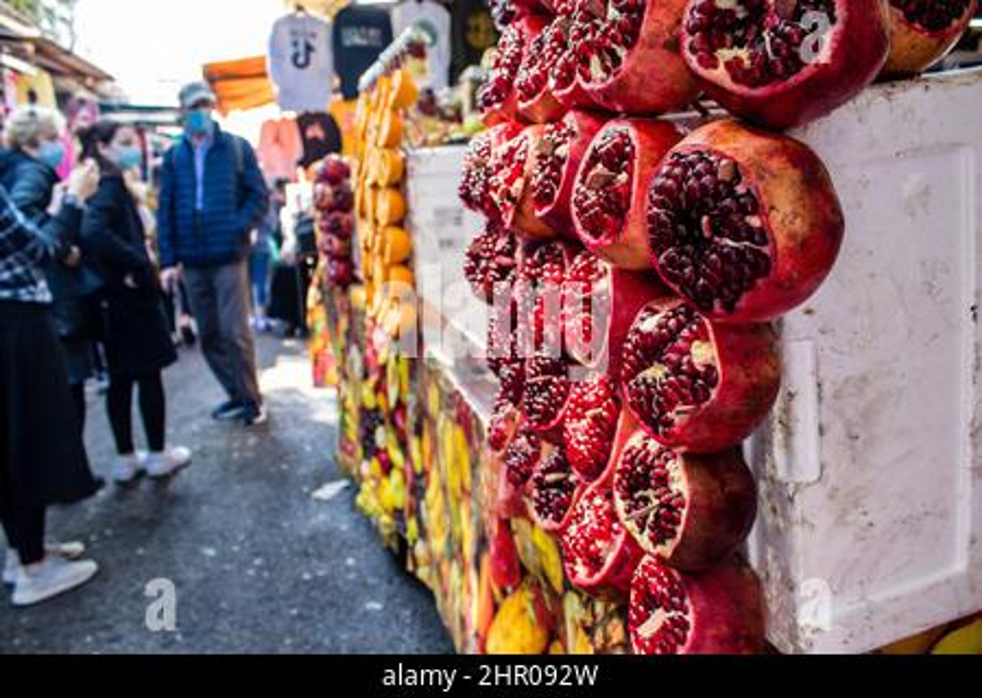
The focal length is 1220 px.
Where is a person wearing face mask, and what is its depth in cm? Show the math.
Position in the image: (129, 304)
Opposite edges: (108, 121), (151, 474)
Span in pixels = √((151 - 108)² + (474 - 121)²) = 356 px
Real span ≈ 141.3 cm
Distance = focal length × real span / span in pixels = 1220 × 141.3 / 356 = 484.2 cm
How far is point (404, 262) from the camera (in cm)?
387.7
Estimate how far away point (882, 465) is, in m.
2.011
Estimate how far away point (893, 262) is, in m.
1.978
